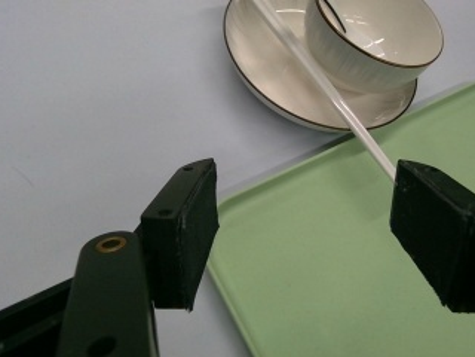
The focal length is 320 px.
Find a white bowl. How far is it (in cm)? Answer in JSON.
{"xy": [374, 39], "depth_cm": 30.0}
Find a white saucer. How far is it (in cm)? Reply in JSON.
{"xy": [276, 79], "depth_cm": 28.5}
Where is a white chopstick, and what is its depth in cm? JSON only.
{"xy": [305, 55], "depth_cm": 26.1}
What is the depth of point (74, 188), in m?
0.212
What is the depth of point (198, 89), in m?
0.269
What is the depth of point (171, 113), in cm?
25.4
